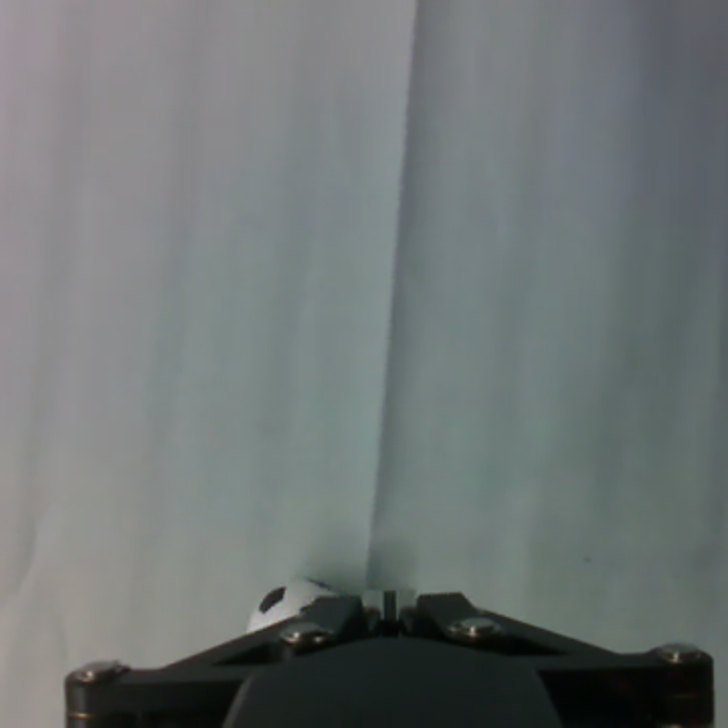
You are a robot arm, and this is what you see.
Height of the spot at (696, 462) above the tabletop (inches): 0
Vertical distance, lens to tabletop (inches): 13
